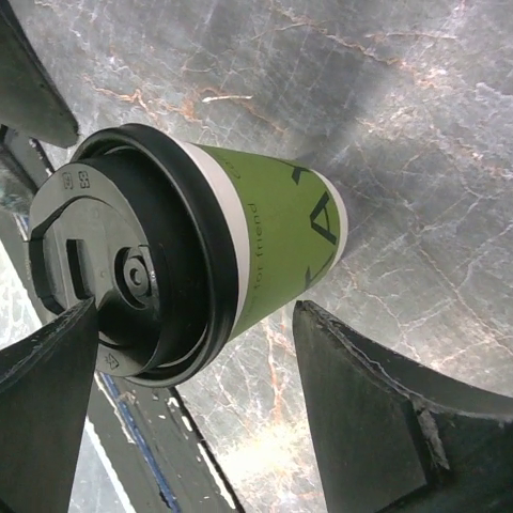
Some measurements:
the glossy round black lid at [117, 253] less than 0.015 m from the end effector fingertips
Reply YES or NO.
NO
